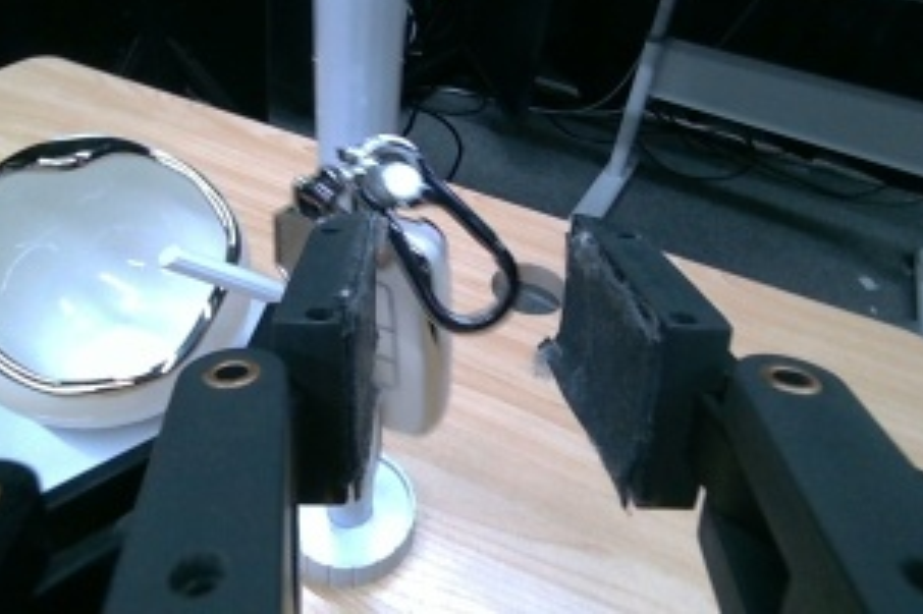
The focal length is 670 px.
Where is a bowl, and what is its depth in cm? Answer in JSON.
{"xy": [74, 328], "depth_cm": 33.7}
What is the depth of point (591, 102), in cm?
196.6
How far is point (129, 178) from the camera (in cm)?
32.0
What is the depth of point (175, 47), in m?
1.524
